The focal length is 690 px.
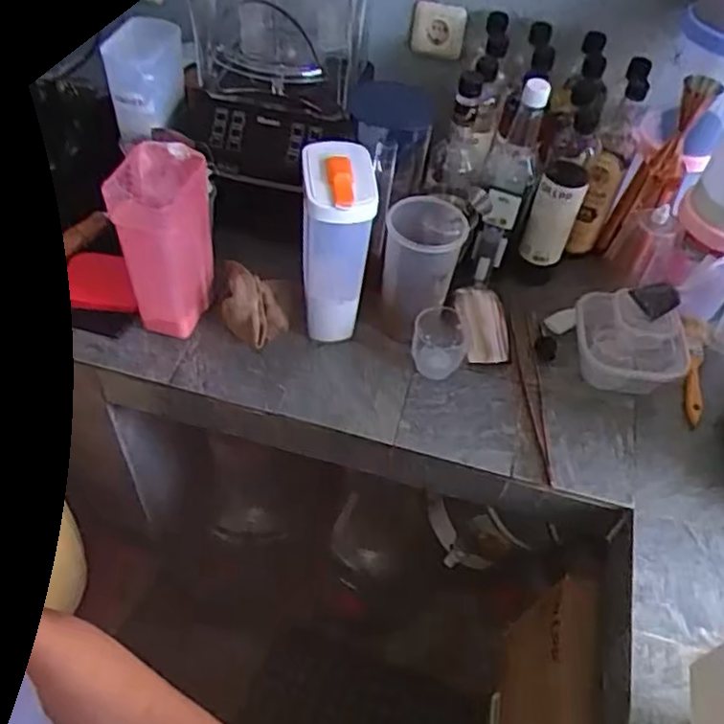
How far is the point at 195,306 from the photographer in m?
0.89

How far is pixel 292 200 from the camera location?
95.4 cm

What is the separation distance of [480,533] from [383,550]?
0.19 m

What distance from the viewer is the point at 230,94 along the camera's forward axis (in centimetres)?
89.9

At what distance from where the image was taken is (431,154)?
940 millimetres

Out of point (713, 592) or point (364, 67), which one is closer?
point (713, 592)

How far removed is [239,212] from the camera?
1003 millimetres

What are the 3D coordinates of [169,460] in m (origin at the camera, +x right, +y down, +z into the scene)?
(-0.338, 0.173, 1.218)

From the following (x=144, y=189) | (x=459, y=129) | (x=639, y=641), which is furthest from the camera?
(x=459, y=129)

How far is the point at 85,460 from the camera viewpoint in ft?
3.71

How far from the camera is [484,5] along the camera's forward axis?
101.5 centimetres

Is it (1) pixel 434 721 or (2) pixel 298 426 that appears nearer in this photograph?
(2) pixel 298 426

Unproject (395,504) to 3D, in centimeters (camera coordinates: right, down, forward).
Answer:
(6.2, 26.0, 126.7)

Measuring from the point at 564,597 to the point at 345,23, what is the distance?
2.708 ft

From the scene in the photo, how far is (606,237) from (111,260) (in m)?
0.73

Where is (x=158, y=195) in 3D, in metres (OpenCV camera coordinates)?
(-0.247, -0.201, 0.840)

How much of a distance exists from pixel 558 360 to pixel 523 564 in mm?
491

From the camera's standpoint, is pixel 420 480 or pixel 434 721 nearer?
pixel 420 480

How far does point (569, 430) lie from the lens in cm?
89.3

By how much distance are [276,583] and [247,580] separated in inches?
2.20

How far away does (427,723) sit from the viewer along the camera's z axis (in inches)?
54.18

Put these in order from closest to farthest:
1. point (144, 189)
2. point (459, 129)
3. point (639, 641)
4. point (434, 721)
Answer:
point (639, 641)
point (144, 189)
point (459, 129)
point (434, 721)

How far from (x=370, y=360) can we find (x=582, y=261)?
0.40 m
